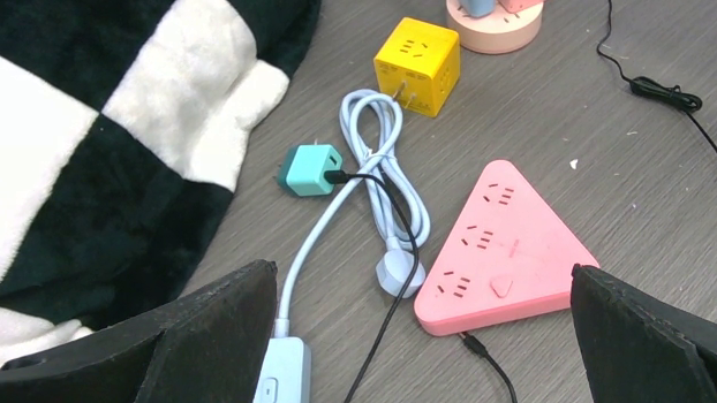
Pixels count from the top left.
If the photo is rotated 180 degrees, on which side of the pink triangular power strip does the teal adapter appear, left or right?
right
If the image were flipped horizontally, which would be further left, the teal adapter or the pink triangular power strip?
the pink triangular power strip
